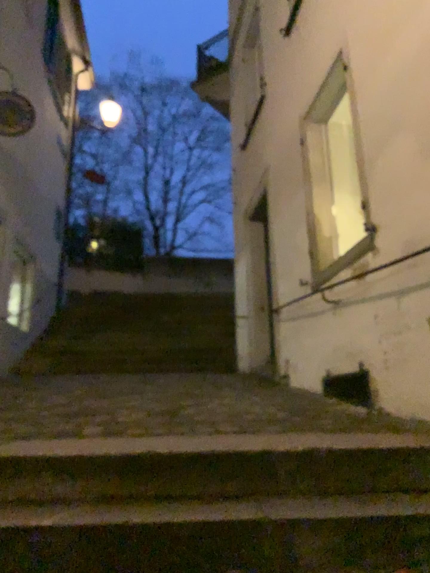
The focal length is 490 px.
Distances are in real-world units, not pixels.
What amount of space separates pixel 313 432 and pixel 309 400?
1.24 m

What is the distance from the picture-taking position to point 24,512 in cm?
159

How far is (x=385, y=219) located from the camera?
285cm

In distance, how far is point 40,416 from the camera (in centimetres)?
261

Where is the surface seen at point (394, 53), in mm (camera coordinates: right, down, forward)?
(1031, -1298, 2777)

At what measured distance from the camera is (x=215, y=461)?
1753 mm

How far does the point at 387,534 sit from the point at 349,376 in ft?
5.86

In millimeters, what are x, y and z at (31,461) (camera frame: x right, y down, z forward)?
(-643, 636, 1707)

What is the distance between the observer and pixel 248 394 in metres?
3.72

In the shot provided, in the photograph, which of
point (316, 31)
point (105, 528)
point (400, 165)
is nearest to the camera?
point (105, 528)

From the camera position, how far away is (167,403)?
3189 millimetres

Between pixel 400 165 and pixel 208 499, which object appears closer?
pixel 208 499

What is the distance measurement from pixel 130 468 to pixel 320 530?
673 millimetres

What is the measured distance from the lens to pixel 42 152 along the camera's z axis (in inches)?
137

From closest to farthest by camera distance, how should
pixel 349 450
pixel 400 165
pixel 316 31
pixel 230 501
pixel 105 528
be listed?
pixel 105 528, pixel 230 501, pixel 349 450, pixel 400 165, pixel 316 31

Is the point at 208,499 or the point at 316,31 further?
the point at 316,31

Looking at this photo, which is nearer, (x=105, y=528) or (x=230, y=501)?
(x=105, y=528)

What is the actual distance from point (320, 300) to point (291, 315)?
2.63ft

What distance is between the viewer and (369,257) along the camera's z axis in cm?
305

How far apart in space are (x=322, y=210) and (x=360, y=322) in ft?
4.98

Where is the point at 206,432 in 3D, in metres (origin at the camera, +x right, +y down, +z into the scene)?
(-0.03, 0.66, 2.10)

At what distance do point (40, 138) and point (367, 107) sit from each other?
2.25 metres

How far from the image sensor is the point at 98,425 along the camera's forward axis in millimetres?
2299
